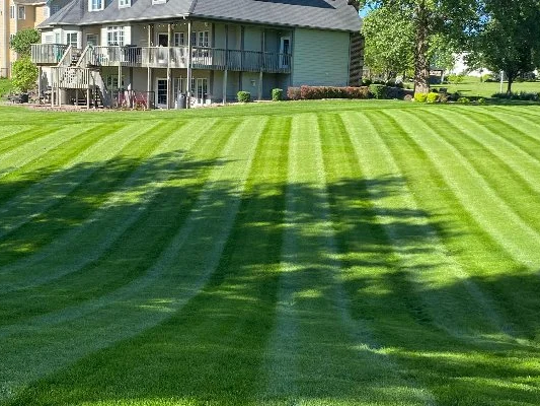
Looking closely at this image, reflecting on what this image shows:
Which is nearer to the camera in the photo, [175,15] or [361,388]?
[361,388]

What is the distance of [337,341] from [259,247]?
239 inches

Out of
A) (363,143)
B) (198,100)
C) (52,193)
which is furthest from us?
(198,100)

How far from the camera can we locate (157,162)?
22.6 metres

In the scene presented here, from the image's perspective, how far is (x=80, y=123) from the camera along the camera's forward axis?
3028cm

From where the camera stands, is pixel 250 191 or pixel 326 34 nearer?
pixel 250 191

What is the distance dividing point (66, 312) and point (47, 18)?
194 feet

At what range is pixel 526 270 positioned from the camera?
13094mm

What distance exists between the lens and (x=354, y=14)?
53.0 meters

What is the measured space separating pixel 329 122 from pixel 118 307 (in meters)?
20.5

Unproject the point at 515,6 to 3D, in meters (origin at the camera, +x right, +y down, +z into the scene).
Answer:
(13.87, -11.09, 47.51)

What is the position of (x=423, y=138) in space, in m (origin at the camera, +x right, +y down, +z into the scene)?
(4.66, -1.94, 25.38)

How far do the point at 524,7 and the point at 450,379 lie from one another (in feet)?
144

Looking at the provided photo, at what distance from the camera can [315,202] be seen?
18295 millimetres

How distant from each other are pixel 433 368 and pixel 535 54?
170 feet

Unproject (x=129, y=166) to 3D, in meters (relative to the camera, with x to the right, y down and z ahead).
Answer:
(-3.70, -0.95, 22.10)

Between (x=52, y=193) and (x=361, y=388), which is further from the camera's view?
(x=52, y=193)

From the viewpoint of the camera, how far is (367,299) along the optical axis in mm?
11951

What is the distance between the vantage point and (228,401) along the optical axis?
20.2 ft

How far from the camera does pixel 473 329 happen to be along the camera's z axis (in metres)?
10.7

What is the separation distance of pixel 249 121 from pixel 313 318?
20.7 metres

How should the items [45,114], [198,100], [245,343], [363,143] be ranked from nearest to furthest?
[245,343] < [363,143] < [45,114] < [198,100]

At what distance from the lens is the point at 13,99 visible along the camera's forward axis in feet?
176
